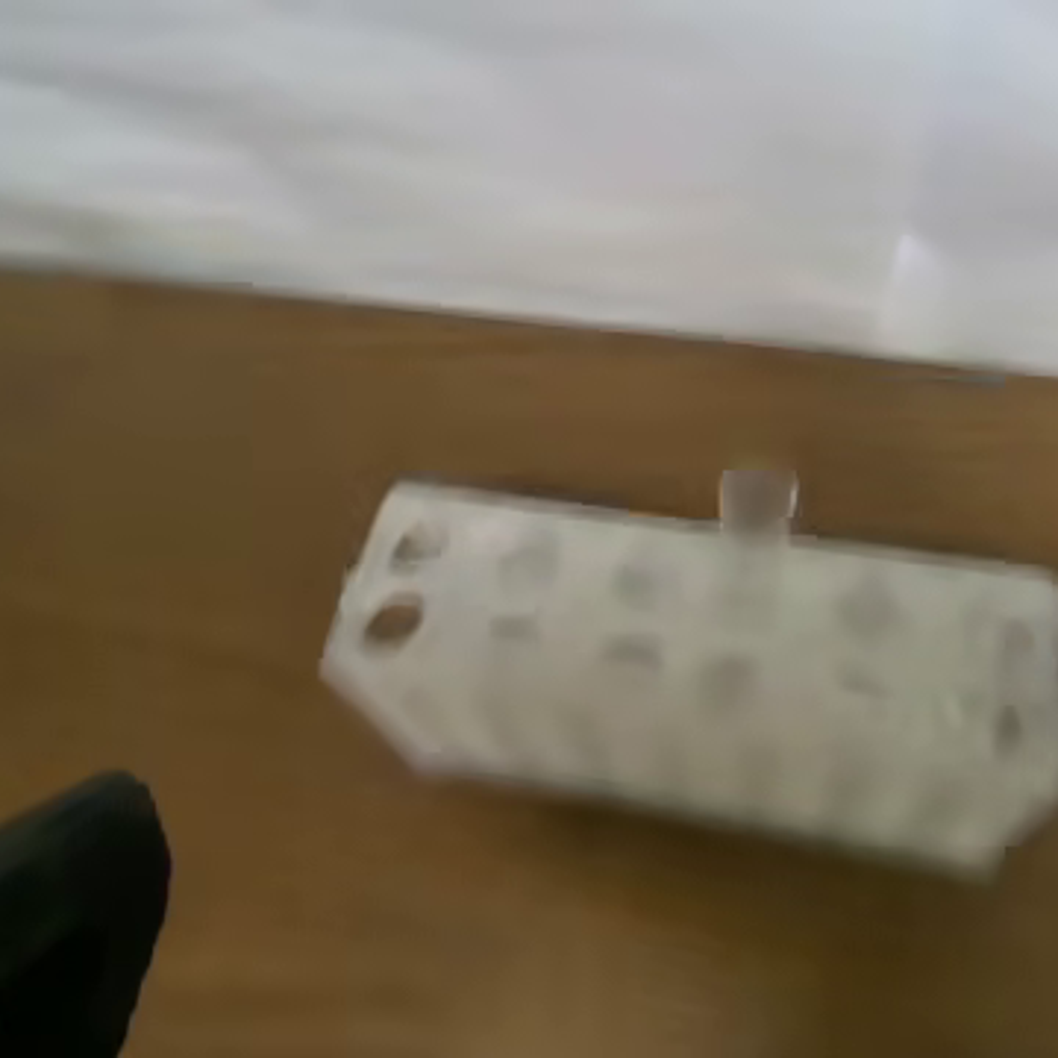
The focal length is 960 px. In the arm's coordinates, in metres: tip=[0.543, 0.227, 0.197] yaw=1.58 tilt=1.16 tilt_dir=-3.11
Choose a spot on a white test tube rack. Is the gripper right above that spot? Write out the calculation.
White test tube rack: pixel (700, 677)
Going straight down, the gripper lands at: (708, 1026)
Offset right in the picture ~ 0.002 m
Offset up in the picture ~ 0.069 m
Picture right, in the arm's axes = (cos(yaw), sin(yaw)) = (cos(1.58), sin(1.58)) = (-0.009, 1.000)
Picture up, in the arm's axes = (-sin(yaw), cos(yaw)) = (-1.000, -0.009)
Move = offset right * picture right + offset up * picture up = 0.002 * (-0.009, 1.000) + 0.069 * (-1.000, -0.009) = (-0.069, 0.001) m
Target = tip + move = (0.543, 0.227) + (-0.069, 0.001) = (0.474, 0.228) m
Distance to move = sqrt((-0.069)**2 + 0.001**2) = 0.069 m
Lined up (within 0.02 m)? 0.069 >= 0.02, so no
